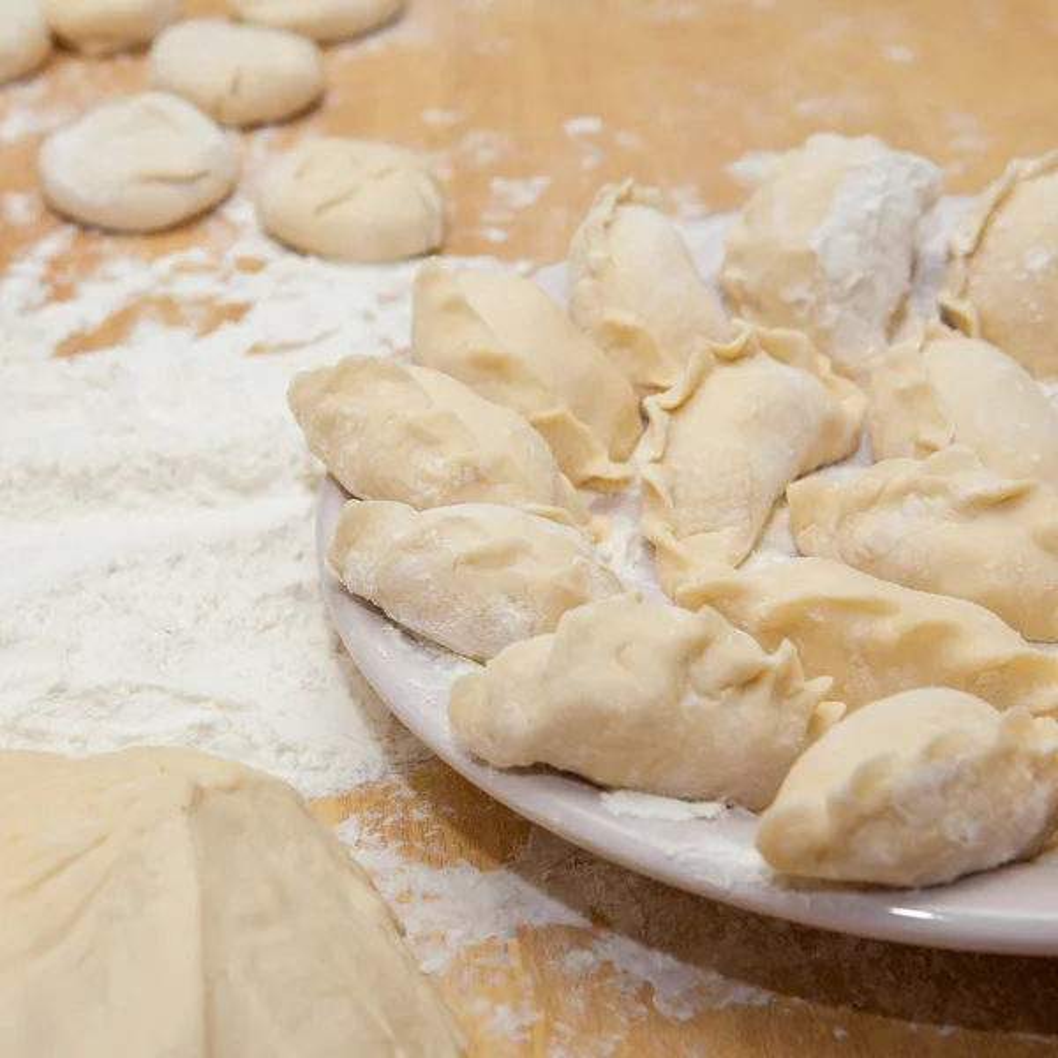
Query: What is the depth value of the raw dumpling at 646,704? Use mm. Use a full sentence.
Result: The distance from the camera to the raw dumpling at 646,704 is 396 millimetres.
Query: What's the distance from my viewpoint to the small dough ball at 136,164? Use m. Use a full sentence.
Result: The distance from the camera to the small dough ball at 136,164 is 0.639 metres.
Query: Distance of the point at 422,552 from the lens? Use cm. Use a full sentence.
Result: Seen from the camera, the point at 422,552 lies at a depth of 42.9 centimetres.
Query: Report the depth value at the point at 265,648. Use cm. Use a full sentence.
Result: The range from the camera to the point at 265,648 is 48.9 centimetres.
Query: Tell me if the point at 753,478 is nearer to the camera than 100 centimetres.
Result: Yes
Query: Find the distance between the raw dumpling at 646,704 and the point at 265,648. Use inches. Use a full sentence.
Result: The segment joining the raw dumpling at 646,704 and the point at 265,648 has a length of 5.0 inches.
